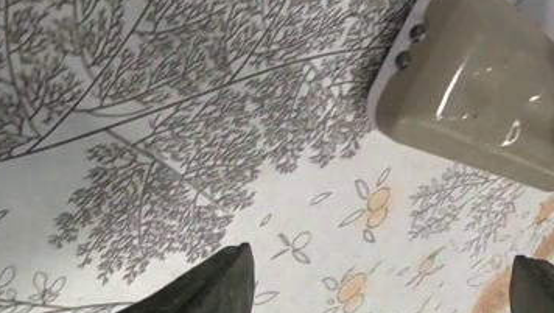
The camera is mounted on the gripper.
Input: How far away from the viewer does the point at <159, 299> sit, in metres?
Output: 0.118 m
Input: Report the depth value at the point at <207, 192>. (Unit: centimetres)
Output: 17.1 cm
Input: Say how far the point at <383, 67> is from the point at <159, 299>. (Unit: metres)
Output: 0.093 m
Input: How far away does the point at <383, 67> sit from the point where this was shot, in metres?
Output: 0.181 m
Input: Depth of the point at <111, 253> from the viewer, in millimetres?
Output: 162 mm
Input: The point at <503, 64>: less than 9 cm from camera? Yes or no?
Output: no
